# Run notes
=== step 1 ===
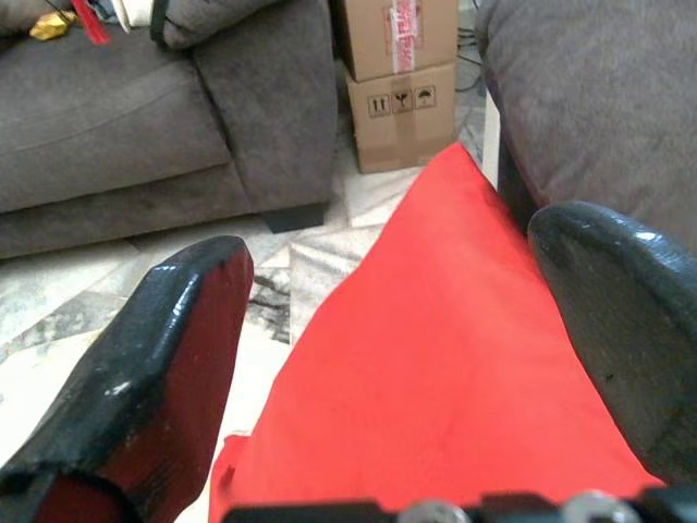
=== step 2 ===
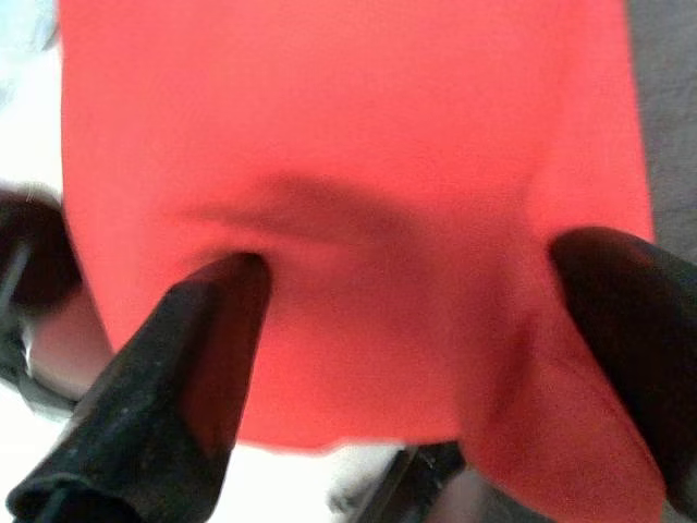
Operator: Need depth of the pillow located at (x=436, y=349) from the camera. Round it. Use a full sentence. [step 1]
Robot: Looking through the camera, the pillow located at (x=436, y=349) is about 9 inches away.
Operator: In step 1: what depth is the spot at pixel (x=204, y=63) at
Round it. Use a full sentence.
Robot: Looking through the camera, the spot at pixel (x=204, y=63) is about 27 inches away.
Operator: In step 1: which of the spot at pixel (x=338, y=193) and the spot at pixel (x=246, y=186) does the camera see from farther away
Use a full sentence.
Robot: Of the pair the spot at pixel (x=338, y=193) and the spot at pixel (x=246, y=186), the one farther out is the spot at pixel (x=338, y=193).
